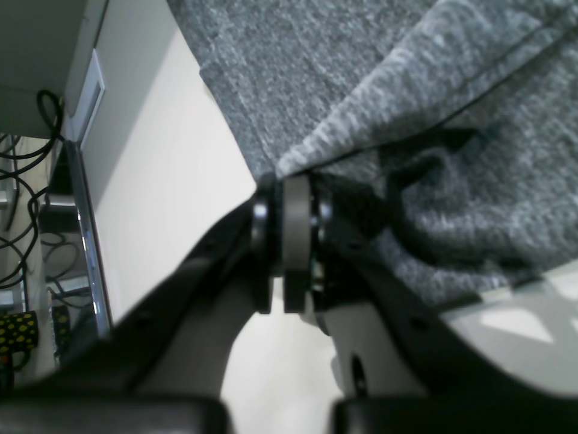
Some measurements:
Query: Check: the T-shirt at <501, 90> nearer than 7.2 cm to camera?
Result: Nope
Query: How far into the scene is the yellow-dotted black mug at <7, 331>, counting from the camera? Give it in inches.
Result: Around 26.0 in.
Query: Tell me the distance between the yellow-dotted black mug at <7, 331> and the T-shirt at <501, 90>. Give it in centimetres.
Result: They're about 89.5 cm apart.
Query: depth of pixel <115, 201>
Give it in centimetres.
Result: Around 37.1 cm.
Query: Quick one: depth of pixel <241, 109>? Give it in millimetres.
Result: Its depth is about 211 mm.
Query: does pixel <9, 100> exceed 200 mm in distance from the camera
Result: Yep
